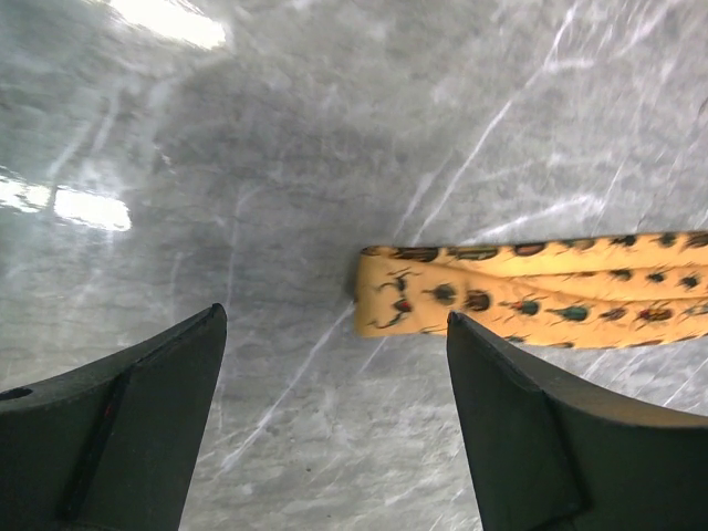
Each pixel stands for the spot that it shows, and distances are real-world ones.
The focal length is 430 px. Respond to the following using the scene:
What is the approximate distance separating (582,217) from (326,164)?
0.151 meters

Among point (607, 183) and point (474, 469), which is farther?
point (607, 183)

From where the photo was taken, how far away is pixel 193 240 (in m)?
0.177

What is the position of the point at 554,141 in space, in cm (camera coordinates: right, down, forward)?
(10.1, -6.3, 21.4)

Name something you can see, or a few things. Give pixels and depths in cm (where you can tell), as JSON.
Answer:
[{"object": "mustard tie", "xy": [531, 292]}, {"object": "marble table", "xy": [278, 166], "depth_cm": 17.6}]

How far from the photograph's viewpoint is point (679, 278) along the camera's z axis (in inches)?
10.93

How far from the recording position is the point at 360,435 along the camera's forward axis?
0.812ft

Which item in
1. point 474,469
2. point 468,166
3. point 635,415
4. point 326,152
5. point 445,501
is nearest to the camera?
point 635,415

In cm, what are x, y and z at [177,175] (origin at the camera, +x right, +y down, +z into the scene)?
(-6.7, -3.6, 16.6)

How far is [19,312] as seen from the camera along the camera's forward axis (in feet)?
0.544

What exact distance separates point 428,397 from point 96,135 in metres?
0.209

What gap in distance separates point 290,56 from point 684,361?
0.356 meters

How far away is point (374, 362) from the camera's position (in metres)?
0.231

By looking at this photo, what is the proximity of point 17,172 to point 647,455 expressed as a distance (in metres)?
0.188

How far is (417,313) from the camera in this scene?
0.210 m

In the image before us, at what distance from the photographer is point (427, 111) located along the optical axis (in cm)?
18.8

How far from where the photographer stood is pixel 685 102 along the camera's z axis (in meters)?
0.232

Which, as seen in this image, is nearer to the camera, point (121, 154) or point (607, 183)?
point (121, 154)
